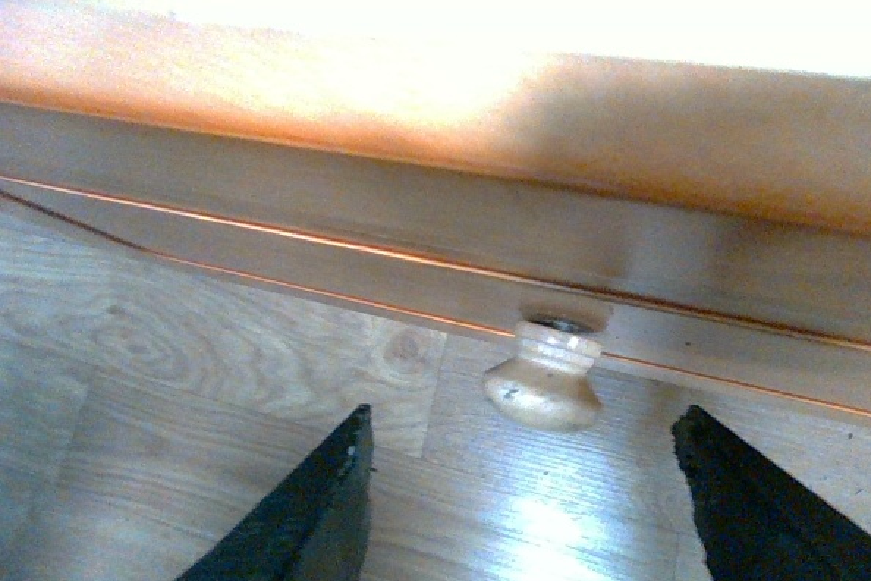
The distance from the camera to the round knob is 0.115 metres.
Seen from the wrist camera, the round knob is offset from the fingertips by 0.007 metres right.
